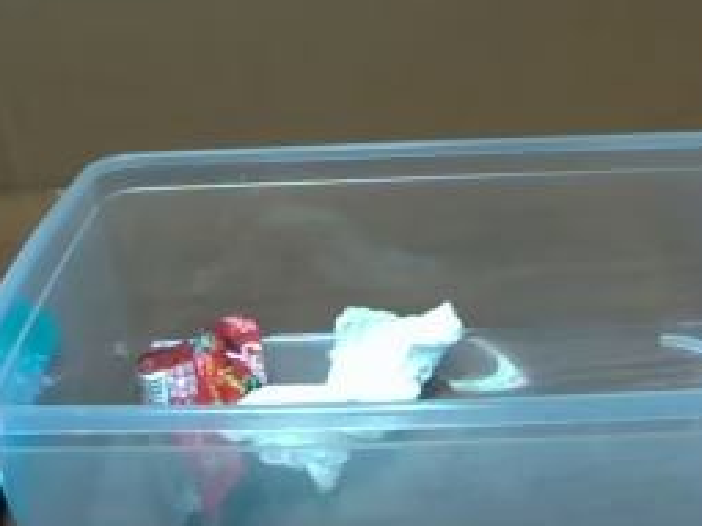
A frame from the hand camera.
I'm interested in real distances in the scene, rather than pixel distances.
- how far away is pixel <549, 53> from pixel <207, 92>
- I get 226 millimeters.
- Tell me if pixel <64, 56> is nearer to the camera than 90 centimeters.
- Yep.
